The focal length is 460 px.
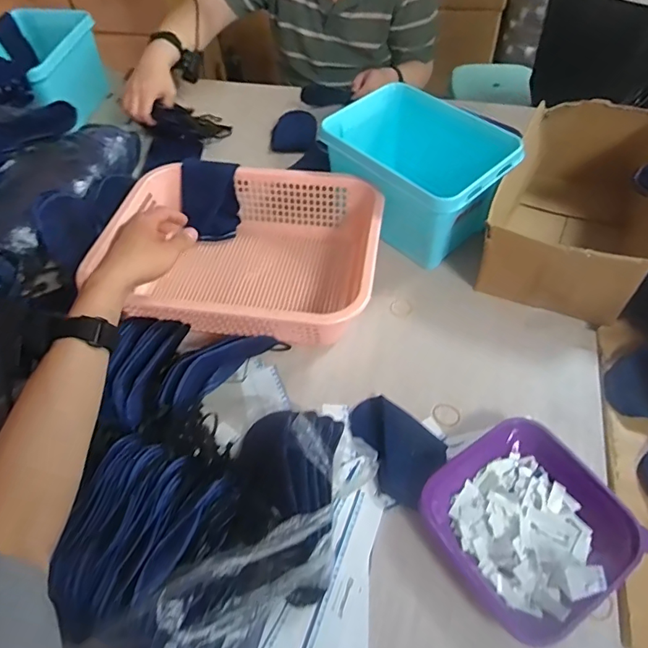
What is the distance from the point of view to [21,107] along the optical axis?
2.896ft

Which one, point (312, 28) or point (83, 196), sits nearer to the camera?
point (83, 196)

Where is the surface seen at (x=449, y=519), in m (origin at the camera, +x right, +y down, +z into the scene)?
(0.141, 0.219, 0.509)

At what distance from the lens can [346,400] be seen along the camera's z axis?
24.21 inches

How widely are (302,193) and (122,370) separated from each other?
0.402 metres

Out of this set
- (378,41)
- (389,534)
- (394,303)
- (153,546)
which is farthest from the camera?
(378,41)

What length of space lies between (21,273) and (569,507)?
2.631 ft

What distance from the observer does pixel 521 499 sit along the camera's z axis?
1.689 ft

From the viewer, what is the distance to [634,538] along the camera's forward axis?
18.49 inches

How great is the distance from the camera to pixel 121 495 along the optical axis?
1.504 feet

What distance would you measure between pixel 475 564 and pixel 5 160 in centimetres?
93.7

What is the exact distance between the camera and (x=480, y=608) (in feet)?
1.530

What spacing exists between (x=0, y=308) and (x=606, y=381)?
85.9 cm

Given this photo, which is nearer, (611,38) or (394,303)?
(394,303)

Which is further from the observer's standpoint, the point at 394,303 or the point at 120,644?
the point at 394,303

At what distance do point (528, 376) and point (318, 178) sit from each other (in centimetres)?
43.9

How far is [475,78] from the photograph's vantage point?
1.655 m

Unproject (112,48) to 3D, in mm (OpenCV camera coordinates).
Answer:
(-1001, -1303, 2195)

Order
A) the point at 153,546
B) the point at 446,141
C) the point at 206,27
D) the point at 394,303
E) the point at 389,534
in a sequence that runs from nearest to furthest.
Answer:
1. the point at 153,546
2. the point at 389,534
3. the point at 394,303
4. the point at 446,141
5. the point at 206,27

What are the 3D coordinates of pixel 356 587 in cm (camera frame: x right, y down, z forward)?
(3.5, 28.2, 48.6)

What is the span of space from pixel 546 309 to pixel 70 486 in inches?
25.20

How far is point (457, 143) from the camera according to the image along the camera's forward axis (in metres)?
0.767

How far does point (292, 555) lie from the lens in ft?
1.438
